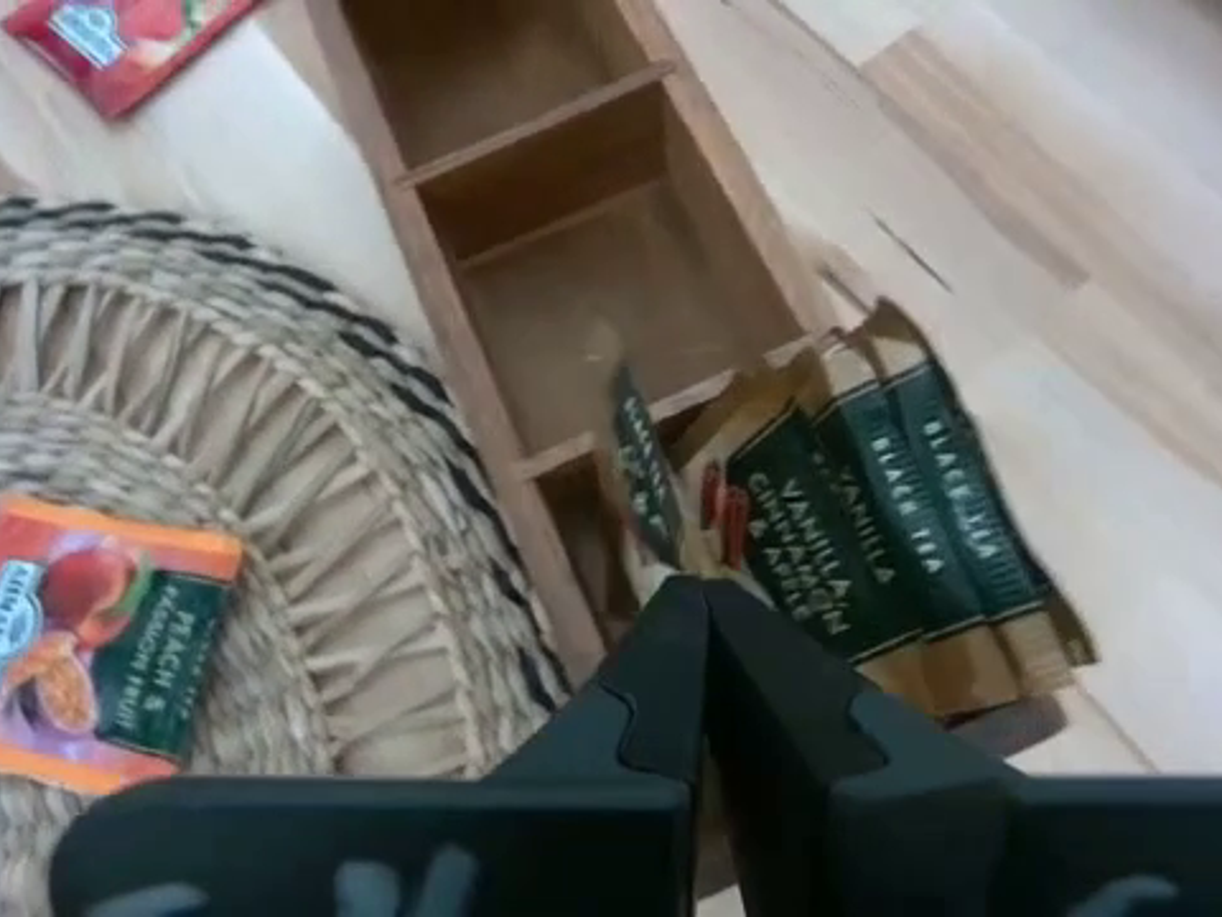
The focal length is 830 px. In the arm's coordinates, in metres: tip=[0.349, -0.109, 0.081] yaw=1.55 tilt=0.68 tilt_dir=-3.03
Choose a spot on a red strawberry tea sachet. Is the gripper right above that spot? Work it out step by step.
Red strawberry tea sachet: pixel (118, 42)
Going straight down, the gripper lands at: (704, 659)
Error right in the picture: about -0.189 m
Error up in the picture: about 0.200 m
Picture right, in the arm's axes = (cos(yaw), sin(yaw)) = (cos(1.55), sin(1.55)) = (0.021, 1.000)
Picture up, in the arm's axes = (-sin(yaw), cos(yaw)) = (-1.000, 0.021)
Move = error right * picture right + error up * picture up = -0.189 * (0.021, 1.000) + 0.200 * (-1.000, 0.021) = (-0.204, -0.185) m
Goal = tip + move = (0.349, -0.109) + (-0.204, -0.185) = (0.145, -0.294) m
Distance to move = sqrt((-0.204)^2 + (-0.185)^2) = 0.275 m
Lined up (within 0.02 m)? 0.275 >= 0.02, so no
